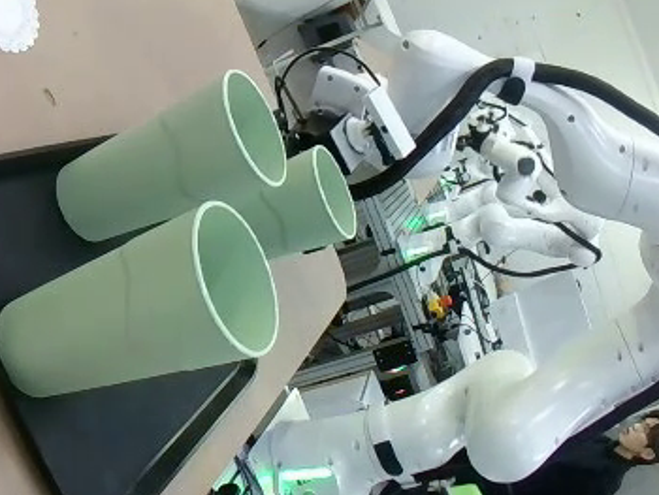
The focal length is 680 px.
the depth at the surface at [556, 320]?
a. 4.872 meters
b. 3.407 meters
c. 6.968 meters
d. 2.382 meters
d
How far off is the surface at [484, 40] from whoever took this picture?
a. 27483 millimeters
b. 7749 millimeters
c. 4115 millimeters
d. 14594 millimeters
c
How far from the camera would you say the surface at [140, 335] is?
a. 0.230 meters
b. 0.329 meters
b
